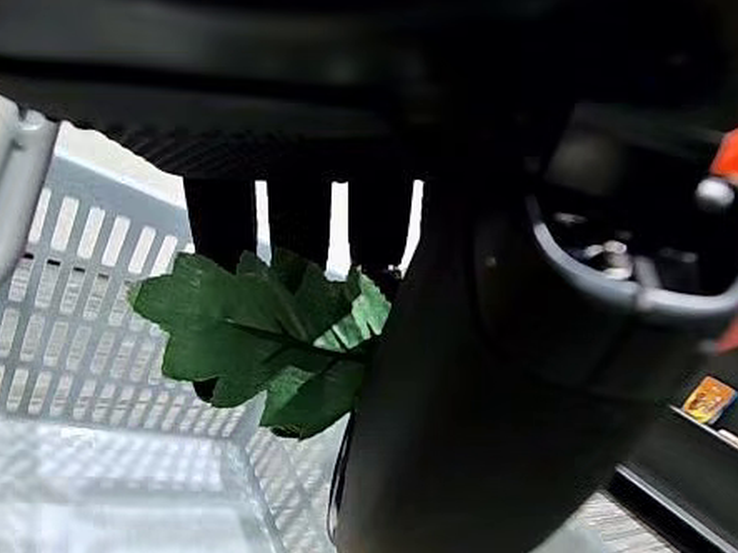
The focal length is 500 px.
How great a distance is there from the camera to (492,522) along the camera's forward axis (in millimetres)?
76

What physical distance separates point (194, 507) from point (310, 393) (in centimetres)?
30.9

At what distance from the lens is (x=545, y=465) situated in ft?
0.219

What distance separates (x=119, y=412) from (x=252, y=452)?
112mm

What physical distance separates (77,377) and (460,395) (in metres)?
0.354

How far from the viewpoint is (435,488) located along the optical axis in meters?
0.075

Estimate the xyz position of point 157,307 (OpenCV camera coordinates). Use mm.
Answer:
(-44, 7, 102)

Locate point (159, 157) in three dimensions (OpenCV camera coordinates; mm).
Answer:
(-32, -18, 77)

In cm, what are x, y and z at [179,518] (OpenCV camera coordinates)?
(-13.6, 17.4, 34.2)

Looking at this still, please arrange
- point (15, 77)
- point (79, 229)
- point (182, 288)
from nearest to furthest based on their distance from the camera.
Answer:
point (15, 77) < point (182, 288) < point (79, 229)

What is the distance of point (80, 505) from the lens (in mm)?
315

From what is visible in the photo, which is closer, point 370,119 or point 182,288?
point 370,119

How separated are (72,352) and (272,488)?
7.07 inches

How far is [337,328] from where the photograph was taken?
11.1 cm

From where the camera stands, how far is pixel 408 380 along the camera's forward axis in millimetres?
72

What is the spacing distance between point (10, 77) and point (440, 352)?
0.198 ft

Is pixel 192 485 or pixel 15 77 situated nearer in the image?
pixel 15 77

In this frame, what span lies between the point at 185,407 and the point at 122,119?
0.372 m

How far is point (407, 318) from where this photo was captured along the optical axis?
0.073 metres

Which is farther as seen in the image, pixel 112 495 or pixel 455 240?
pixel 112 495

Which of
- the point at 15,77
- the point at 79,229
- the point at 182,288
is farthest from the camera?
the point at 79,229

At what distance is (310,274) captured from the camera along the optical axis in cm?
11.4

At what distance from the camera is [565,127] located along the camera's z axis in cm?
5.7
